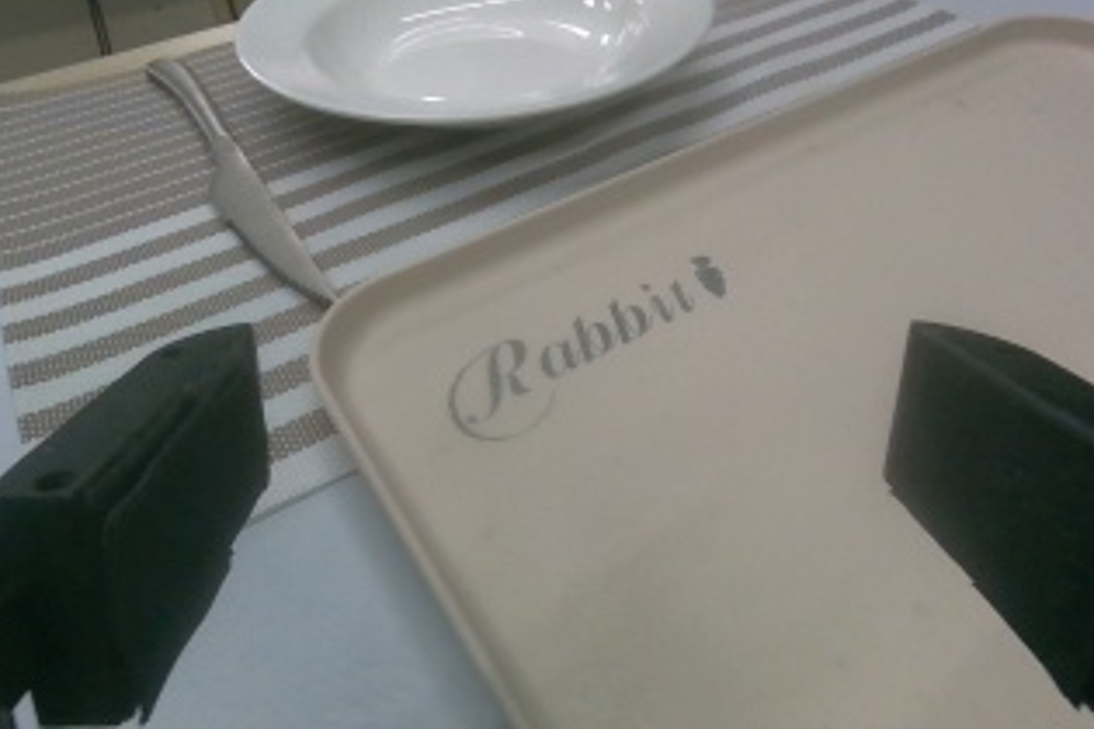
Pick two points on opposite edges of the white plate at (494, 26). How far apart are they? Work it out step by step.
True size: about 20.2 cm
Opposite edges: (241, 26), (706, 26)
Apparent size = 706 - 241 = 465 px
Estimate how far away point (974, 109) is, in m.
0.31
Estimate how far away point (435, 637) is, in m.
0.17
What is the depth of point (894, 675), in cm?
15.3
